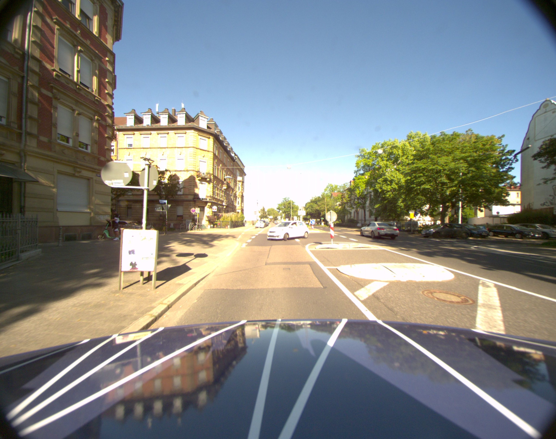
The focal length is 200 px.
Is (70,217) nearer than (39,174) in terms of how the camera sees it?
No

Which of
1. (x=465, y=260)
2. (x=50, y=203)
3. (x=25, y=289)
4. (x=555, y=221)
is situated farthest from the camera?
(x=555, y=221)

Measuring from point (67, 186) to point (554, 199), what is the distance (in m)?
30.4

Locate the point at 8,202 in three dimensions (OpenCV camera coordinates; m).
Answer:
(-11.72, -0.81, 8.45)

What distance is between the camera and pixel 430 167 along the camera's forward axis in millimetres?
21189

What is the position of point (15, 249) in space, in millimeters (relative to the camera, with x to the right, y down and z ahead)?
(-7591, 805, 5631)

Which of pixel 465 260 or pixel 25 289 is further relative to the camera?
pixel 465 260

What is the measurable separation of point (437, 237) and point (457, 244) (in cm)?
439

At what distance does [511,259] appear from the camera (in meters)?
8.87

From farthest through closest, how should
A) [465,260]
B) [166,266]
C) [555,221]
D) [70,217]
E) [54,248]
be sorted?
1. [555,221]
2. [70,217]
3. [54,248]
4. [465,260]
5. [166,266]

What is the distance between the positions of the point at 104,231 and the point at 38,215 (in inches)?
107

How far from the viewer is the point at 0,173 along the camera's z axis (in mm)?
7761

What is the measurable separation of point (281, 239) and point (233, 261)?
632cm

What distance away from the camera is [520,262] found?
27.3 ft

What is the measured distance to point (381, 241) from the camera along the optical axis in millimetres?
14898

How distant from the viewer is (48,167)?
9534 mm

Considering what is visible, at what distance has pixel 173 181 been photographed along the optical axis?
27214 millimetres

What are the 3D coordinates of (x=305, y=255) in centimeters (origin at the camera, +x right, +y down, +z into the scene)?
(125, 161, 932)

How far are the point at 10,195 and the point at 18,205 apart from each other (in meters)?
0.43

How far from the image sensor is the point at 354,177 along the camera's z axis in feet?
156

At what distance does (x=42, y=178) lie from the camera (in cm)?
934

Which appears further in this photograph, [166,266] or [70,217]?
[70,217]

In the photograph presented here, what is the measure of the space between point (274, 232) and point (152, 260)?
415 inches
